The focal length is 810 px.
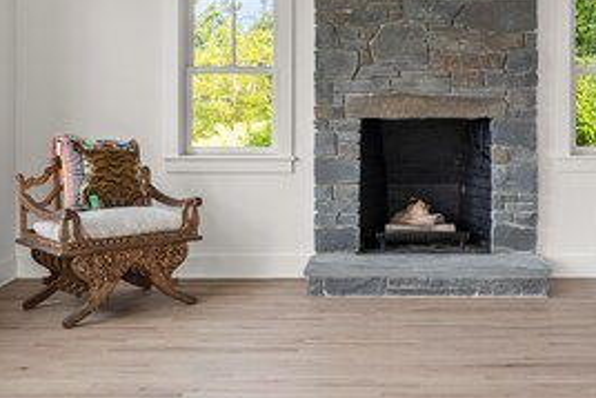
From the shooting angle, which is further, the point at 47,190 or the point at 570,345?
the point at 47,190

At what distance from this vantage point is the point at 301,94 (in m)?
5.56

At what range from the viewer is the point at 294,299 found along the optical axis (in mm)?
5131

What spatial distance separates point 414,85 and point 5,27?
8.87 ft

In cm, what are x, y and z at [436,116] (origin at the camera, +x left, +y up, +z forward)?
(-94, 55, 540)

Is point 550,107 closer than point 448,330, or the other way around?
point 448,330

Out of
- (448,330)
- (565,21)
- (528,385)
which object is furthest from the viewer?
(565,21)

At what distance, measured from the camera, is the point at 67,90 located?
18.7 ft

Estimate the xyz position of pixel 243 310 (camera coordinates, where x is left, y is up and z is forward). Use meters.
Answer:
(0.30, -0.63, 4.93)

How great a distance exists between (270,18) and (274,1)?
13cm

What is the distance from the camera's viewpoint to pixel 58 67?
18.6 ft

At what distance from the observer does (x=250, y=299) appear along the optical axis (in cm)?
516

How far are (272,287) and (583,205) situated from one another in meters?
2.16

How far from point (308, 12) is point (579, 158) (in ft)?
6.89

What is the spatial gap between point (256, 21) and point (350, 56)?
725 mm

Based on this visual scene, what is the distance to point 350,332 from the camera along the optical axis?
4433 millimetres

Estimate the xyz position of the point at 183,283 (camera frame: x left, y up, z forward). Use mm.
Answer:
(730, -538, 5649)

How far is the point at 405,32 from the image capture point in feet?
17.4

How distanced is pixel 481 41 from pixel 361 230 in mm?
1528

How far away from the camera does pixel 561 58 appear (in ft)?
17.3

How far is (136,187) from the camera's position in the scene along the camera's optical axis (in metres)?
5.29

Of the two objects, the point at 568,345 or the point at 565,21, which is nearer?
the point at 568,345

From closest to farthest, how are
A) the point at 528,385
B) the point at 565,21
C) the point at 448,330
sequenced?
1. the point at 528,385
2. the point at 448,330
3. the point at 565,21
